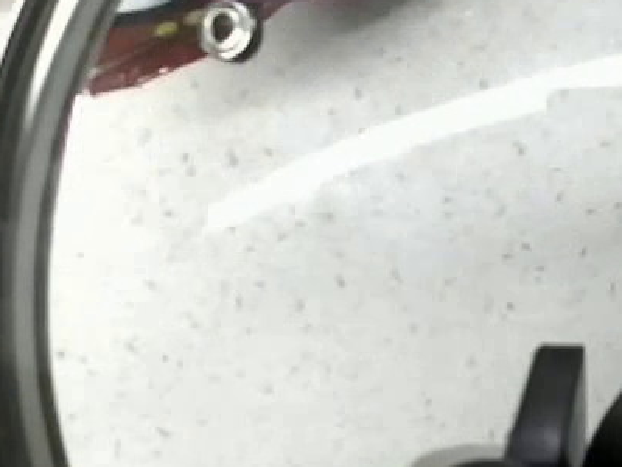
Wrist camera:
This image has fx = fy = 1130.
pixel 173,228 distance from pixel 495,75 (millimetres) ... 103
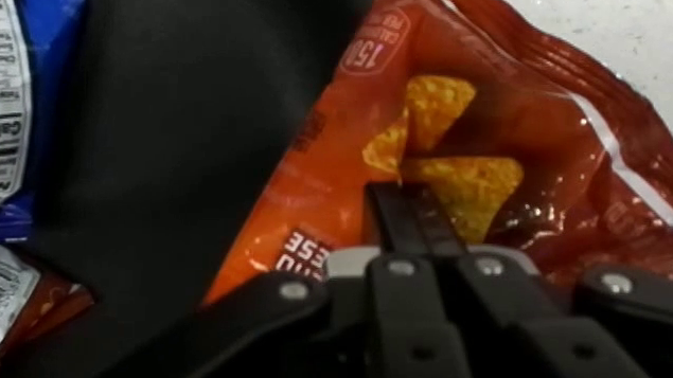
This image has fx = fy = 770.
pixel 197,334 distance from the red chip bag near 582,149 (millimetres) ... 99
